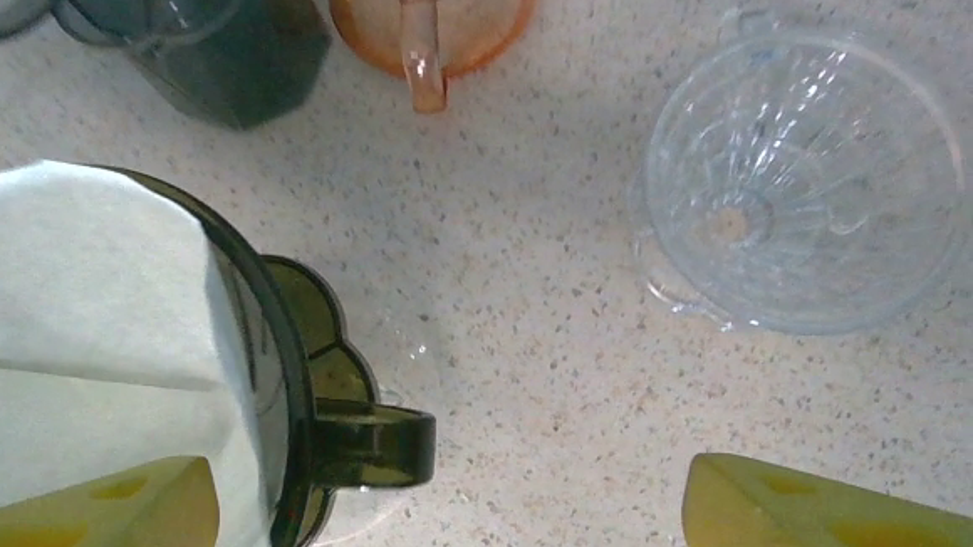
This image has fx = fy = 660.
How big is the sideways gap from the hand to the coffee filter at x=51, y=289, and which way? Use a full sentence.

Seen from the wrist camera, the coffee filter at x=51, y=289 is offset from the fingertips by 8.4 cm left.

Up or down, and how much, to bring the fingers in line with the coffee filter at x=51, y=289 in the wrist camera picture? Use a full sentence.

The up/down offset of the coffee filter at x=51, y=289 from the tool axis, in the gripper frame, is 0.2 cm up.

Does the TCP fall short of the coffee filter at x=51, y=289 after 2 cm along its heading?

yes

